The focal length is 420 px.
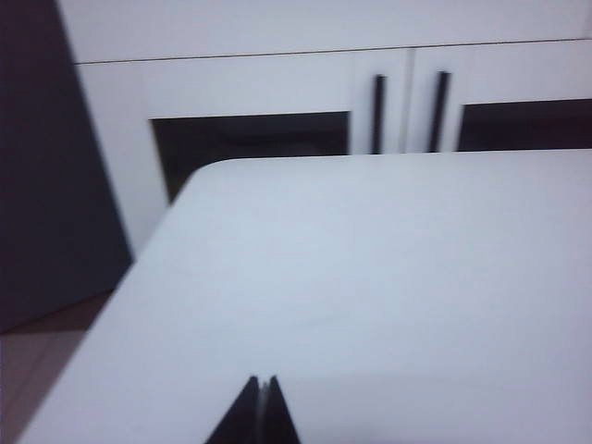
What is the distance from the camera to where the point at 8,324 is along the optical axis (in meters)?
1.394

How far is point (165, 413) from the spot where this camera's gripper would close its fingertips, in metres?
0.163

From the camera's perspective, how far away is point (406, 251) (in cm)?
34.8

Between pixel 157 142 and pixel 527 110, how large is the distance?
483 millimetres

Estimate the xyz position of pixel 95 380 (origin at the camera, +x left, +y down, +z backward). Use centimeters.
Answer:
(12.3, 9.3, -24.9)

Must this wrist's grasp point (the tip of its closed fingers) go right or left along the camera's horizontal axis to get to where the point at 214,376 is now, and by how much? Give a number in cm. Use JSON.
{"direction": "left", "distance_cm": 4.4}

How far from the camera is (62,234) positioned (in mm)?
1271

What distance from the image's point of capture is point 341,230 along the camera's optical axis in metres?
0.378

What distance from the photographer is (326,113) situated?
0.541 metres

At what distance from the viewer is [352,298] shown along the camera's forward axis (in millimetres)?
301

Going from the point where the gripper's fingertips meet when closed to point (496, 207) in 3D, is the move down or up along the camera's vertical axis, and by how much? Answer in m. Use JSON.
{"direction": "up", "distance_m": 0.053}

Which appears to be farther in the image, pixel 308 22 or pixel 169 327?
pixel 308 22

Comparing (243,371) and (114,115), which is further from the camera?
(114,115)

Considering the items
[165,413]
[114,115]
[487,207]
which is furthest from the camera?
[114,115]

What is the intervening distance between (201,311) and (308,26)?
35.5 centimetres

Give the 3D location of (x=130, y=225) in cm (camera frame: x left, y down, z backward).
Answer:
(25.8, 0.3, -62.8)

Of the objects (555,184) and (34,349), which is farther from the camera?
(34,349)

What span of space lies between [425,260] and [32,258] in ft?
4.427

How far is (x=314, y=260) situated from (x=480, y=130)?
0.343 metres

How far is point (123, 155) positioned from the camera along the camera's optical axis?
22.44 inches

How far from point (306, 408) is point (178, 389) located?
0.074m

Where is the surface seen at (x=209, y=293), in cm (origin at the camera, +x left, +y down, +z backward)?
(7.0, 5.2, -31.2)

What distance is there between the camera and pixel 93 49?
0.500 meters

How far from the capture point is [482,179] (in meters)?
0.452

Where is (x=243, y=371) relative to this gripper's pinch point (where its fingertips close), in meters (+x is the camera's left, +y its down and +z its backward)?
(0.027, 0.050, -0.155)

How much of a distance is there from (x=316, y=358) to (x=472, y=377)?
89 mm

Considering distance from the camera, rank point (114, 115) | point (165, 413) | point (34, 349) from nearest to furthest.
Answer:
point (165, 413), point (114, 115), point (34, 349)
